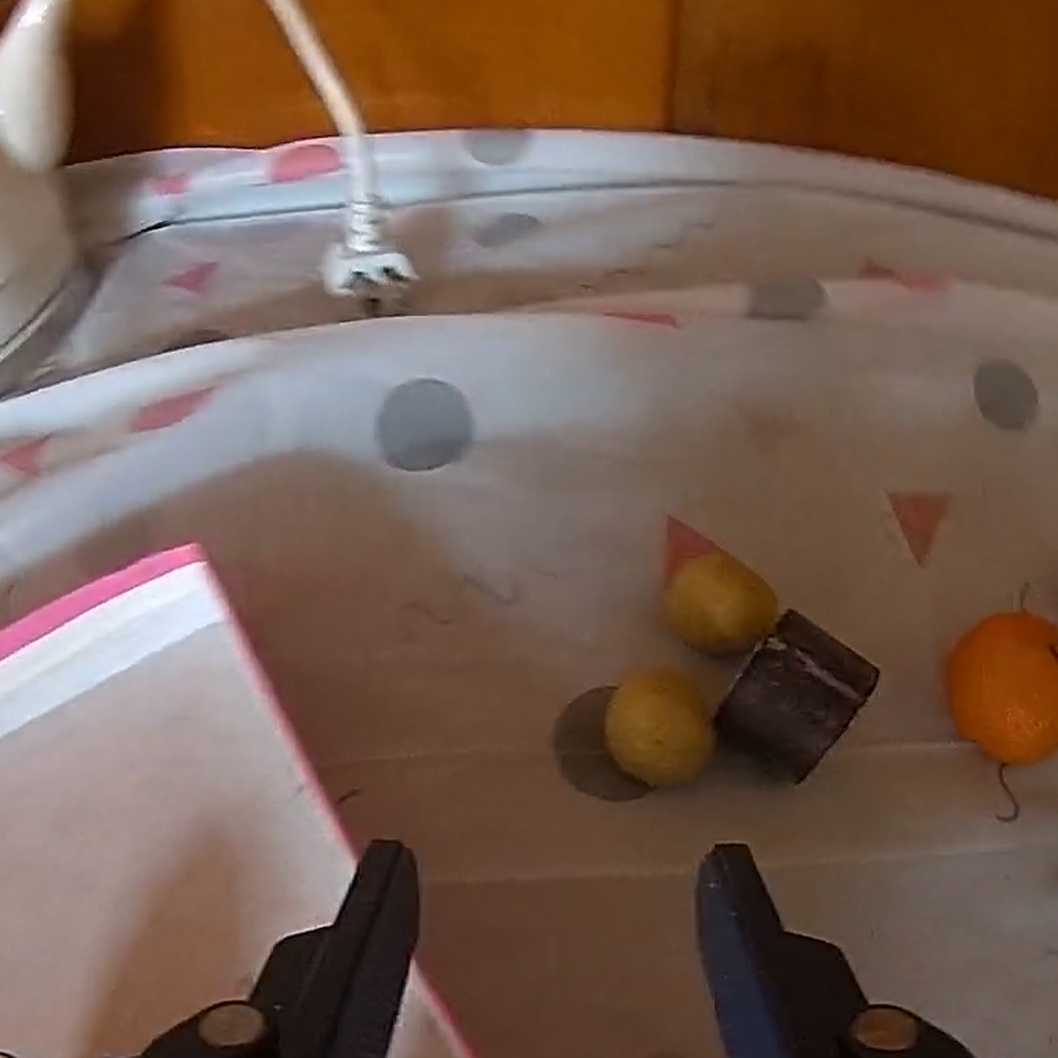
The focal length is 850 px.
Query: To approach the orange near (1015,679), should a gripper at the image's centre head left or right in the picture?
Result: right
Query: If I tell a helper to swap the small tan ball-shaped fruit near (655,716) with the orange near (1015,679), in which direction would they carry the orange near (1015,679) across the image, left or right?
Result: left
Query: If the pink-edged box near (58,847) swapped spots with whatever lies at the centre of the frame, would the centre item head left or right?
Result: left
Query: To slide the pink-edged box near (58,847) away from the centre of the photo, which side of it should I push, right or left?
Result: right
